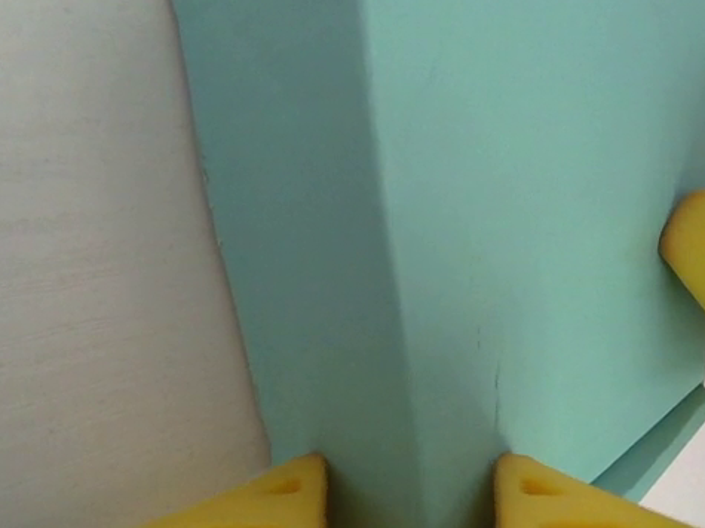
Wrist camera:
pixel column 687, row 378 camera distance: 14 centimeters
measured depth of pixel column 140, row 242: 8 centimeters
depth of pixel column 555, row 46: 8 centimeters
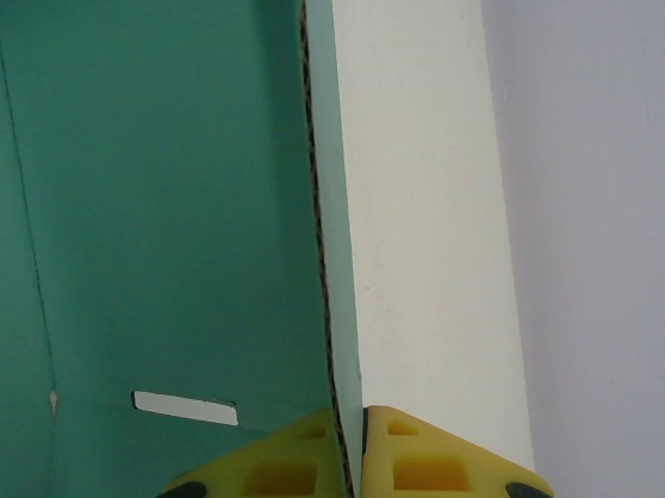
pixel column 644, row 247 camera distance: 37 centimeters
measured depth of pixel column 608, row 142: 37 centimeters
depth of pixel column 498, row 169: 41 centimeters
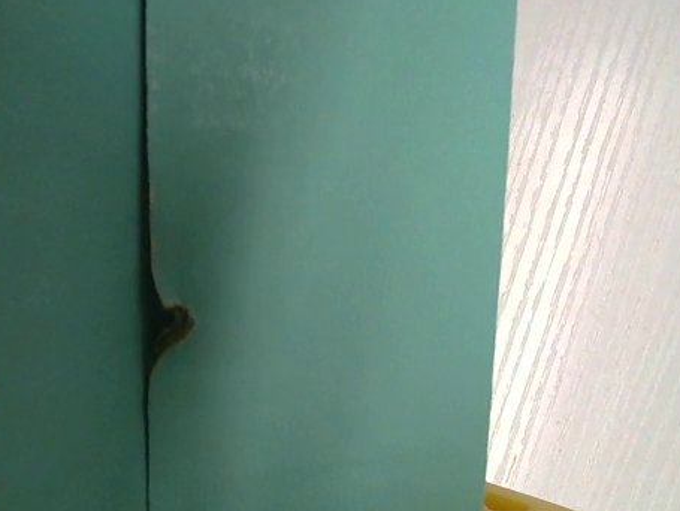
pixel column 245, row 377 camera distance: 6 centimeters
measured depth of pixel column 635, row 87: 17 centimeters
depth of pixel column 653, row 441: 17 centimeters
